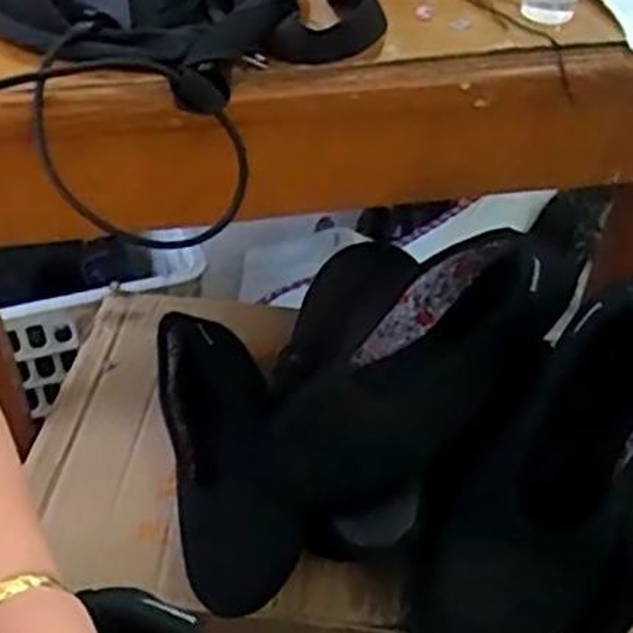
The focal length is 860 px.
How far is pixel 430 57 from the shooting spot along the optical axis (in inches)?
21.75

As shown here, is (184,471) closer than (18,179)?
No

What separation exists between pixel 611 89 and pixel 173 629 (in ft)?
1.485

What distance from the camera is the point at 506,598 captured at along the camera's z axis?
1.787 feet

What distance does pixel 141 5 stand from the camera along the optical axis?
0.535 m

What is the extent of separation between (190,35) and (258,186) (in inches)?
4.16

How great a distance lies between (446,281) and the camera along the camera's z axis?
0.601 meters

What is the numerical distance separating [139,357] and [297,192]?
27.0 cm

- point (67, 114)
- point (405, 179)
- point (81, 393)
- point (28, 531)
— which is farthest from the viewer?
point (81, 393)

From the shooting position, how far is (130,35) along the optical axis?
0.535 meters

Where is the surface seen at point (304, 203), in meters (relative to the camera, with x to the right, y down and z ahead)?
(-0.008, -0.078, 0.610)

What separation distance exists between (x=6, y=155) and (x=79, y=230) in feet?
0.229

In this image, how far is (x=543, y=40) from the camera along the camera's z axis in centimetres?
56.4

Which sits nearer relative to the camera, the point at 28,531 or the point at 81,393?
the point at 28,531

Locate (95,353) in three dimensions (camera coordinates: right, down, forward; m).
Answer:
(-0.196, 0.033, 0.766)

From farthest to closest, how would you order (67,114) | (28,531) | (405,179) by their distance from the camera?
(405,179) > (67,114) > (28,531)

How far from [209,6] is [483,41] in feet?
0.598

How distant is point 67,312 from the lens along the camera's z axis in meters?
0.828

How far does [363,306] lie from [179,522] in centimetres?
20.8

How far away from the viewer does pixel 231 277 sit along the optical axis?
1.283m

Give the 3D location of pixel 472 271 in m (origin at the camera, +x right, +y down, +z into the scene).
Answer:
(0.109, -0.031, 0.602)

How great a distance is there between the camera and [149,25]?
1.753 feet
